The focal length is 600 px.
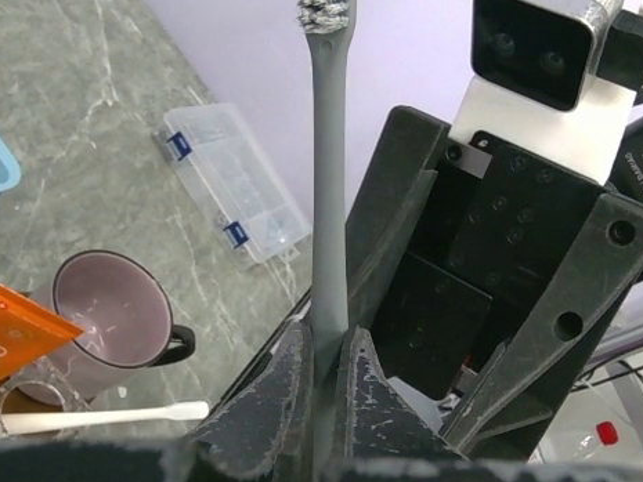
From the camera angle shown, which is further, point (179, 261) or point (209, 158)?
point (209, 158)

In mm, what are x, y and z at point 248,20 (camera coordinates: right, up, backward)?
(-97, 296, -822)

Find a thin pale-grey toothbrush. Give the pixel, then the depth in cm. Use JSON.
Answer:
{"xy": [325, 167], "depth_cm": 12.8}

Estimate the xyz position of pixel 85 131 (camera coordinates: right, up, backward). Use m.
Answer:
(-0.242, 0.112, -0.636)

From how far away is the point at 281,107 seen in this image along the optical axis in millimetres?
854

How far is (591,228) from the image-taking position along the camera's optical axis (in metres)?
0.180

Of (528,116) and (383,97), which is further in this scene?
(383,97)

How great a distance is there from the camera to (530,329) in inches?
6.97

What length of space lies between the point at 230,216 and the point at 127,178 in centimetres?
11.6

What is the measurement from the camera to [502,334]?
0.208 meters

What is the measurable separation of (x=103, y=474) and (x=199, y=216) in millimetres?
689

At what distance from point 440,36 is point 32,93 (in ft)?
1.526

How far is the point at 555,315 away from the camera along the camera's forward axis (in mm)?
177

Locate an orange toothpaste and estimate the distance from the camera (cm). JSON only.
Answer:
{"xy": [20, 332], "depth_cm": 30.5}

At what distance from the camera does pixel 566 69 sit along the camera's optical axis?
0.613ft

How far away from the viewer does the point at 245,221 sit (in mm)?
708

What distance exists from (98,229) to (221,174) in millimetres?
173

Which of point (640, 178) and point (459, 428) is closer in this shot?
point (459, 428)

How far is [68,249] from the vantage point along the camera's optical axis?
1.798ft
